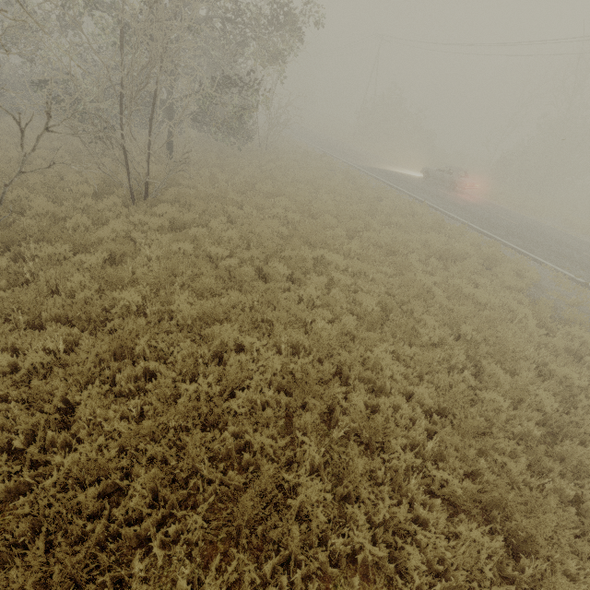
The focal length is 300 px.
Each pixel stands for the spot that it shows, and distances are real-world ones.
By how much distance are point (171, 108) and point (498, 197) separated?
2397cm

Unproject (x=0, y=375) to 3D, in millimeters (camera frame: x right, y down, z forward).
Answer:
(-4559, 1249, 4566)

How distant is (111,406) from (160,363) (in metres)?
0.98

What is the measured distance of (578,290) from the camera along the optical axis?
35.5 feet

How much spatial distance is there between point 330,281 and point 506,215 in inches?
644

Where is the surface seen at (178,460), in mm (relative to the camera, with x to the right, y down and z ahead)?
(-1597, 2266, 4039)

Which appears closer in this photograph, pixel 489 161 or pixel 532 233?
pixel 532 233

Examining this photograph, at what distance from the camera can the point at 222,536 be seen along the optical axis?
3338mm

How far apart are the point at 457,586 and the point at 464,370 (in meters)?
4.16

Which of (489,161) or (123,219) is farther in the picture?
(489,161)

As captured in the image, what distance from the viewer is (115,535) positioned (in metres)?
3.34

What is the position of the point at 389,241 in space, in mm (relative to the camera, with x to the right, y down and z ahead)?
(3666, -2057, 11445)

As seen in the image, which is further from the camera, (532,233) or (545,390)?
(532,233)

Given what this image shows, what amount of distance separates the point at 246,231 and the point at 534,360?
8.38 m

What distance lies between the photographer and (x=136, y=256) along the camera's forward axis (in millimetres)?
7695

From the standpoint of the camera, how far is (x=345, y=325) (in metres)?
6.69

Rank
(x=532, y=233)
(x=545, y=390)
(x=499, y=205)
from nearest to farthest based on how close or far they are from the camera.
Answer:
(x=545, y=390)
(x=532, y=233)
(x=499, y=205)

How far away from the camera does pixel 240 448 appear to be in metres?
4.38

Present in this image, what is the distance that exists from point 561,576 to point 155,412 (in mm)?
5468

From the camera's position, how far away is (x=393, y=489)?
167 inches

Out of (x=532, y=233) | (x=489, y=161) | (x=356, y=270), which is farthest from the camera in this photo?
(x=489, y=161)
